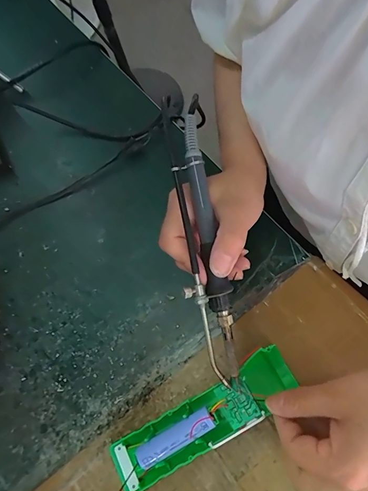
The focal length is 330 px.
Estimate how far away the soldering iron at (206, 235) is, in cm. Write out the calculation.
Opposite edges: (186, 114), (236, 389)
True span across the line of sight ≈ 20.7 cm
Span in pixels = √((236 - 186)² + (389 - 114)²) = 280 px
Distance = focal length · true span / span in pixels = 330 · 20.7 / 280 = 24.4 cm
